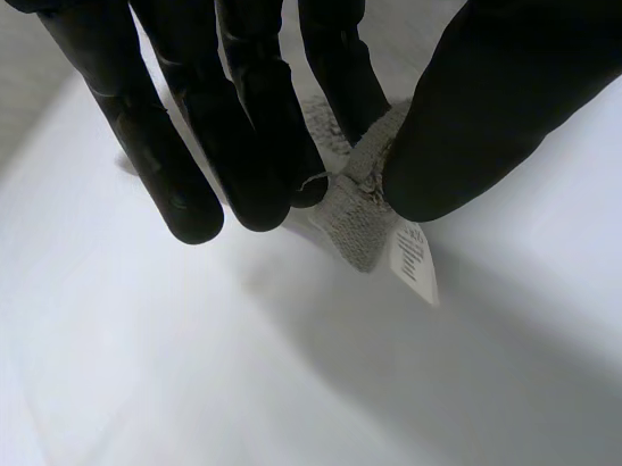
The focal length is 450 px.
camera range to the spot at 586,179: 0.226 meters
lens-to-spot at 547,363 distance: 0.201 meters
the spot at 28,139 to the spot at 217,321 depth separation: 0.348 meters
range to the spot at 481,359: 0.214 meters
distance camera to the spot at 98,440: 0.326 meters
